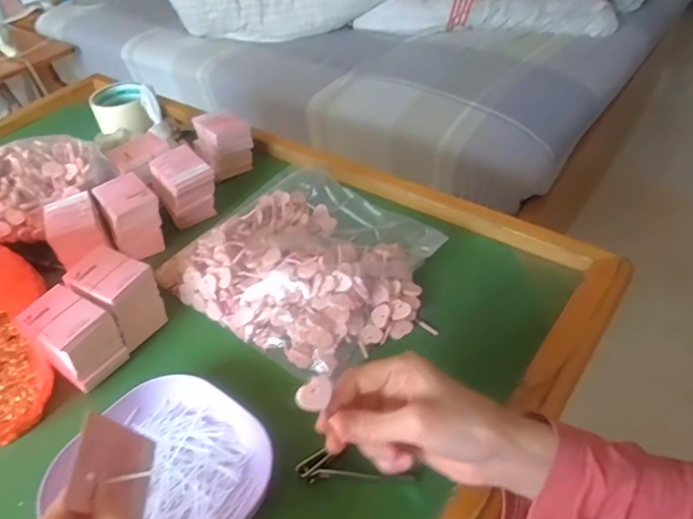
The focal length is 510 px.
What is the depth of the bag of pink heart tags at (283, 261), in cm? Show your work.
Edges: (225, 217), (409, 334)
Physical size ~ 21.8 cm
Size in pixels = sqrt((409 - 225)**2 + (334 - 217)**2) = 218 px
Distance = focal length * physical size / size in pixels = 510 * 21.8 / 218 = 51.0 cm
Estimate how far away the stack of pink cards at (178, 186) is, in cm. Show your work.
Edges: (168, 150), (205, 219)
Physical size ~ 9.2 cm
Size in pixels = sqrt((205 - 168)**2 + (219 - 150)**2) = 78 px
Distance = focal length * physical size / size in pixels = 510 * 9.2 / 78 = 60.2 cm
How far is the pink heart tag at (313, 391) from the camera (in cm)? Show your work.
Edges: (317, 375), (317, 412)
Physical size ~ 2.2 cm
Size in pixels = 412 - 375 = 37 px
Distance = focal length * physical size / size in pixels = 510 * 2.2 / 37 = 30.3 cm
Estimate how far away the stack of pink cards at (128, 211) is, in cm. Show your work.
Edges: (117, 177), (152, 255)
Physical size ~ 9.7 cm
Size in pixels = sqrt((152 - 117)**2 + (255 - 177)**2) = 85 px
Distance = focal length * physical size / size in pixels = 510 * 9.7 / 85 = 58.2 cm
